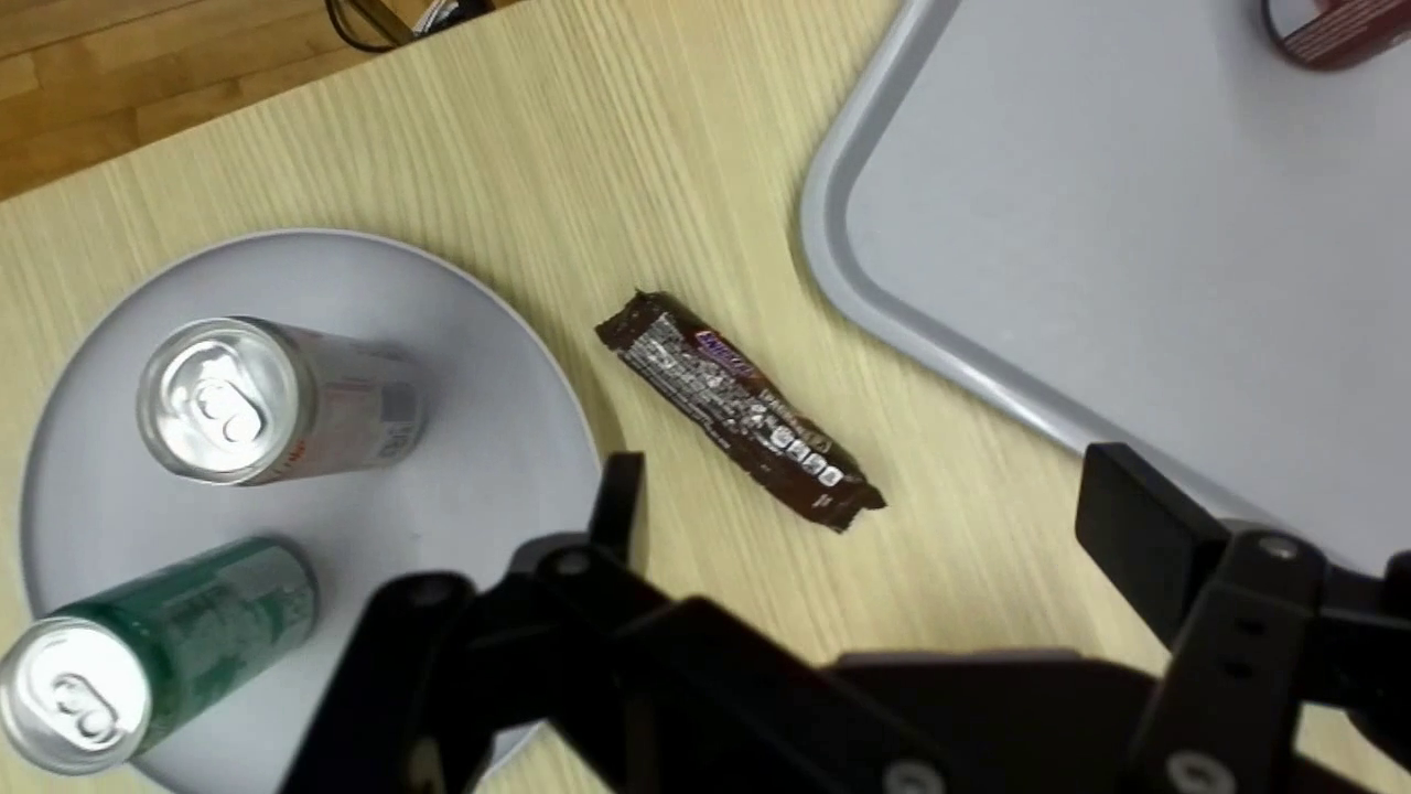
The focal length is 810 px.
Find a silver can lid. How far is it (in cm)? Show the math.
Location: (217, 389)
Edges: (218, 318), (218, 482)
Size in pixels = 482 - 318 = 164 px
Actual size ≈ 5.2 cm
Depth = focal length · actual size / size in pixels = 810 · 5.2 / 164 = 25.7 cm
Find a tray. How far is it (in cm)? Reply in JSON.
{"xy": [1105, 205], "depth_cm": 35.1}
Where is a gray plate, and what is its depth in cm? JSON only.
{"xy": [492, 486], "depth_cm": 35.9}
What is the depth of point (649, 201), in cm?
35.7
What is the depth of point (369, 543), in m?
0.36
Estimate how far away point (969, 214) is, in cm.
35.3
